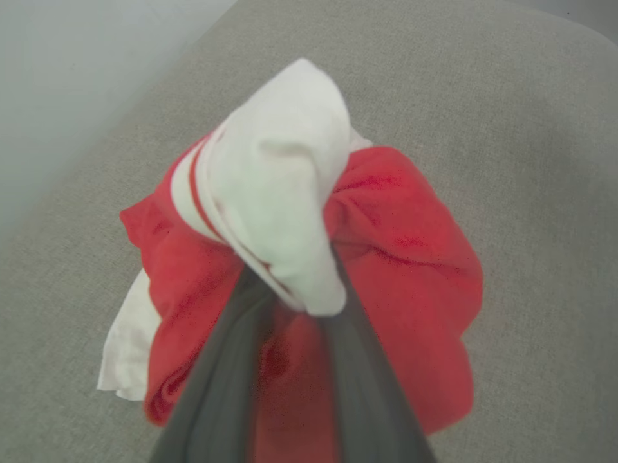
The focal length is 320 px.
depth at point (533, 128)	28.5 cm
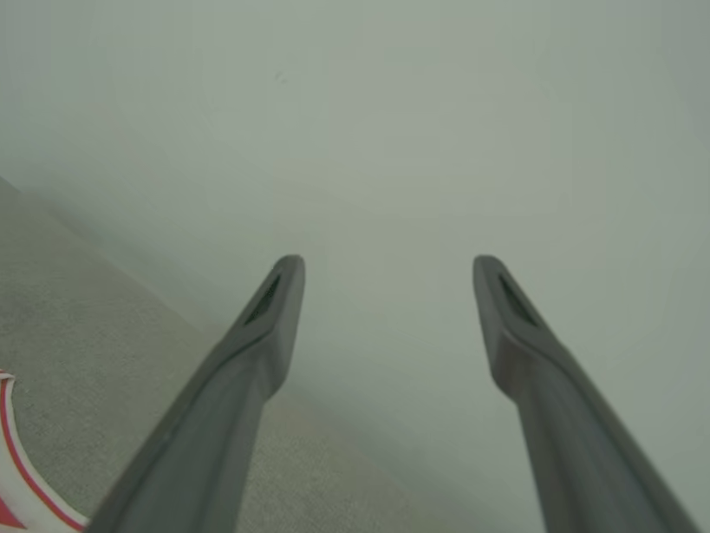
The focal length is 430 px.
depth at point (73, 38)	65.5 cm
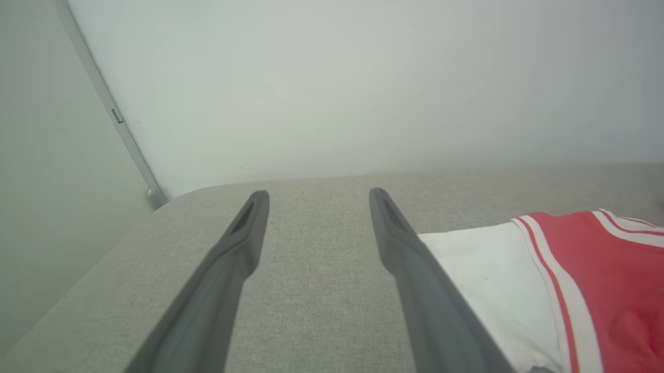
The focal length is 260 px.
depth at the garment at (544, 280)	19.8 cm
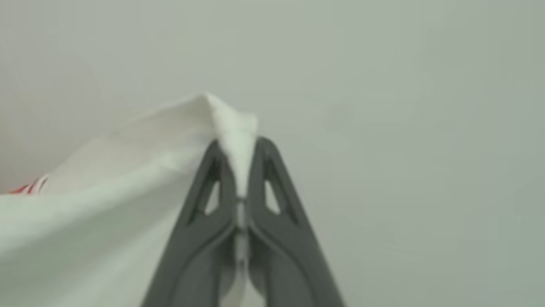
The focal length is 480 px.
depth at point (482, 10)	29.9 cm
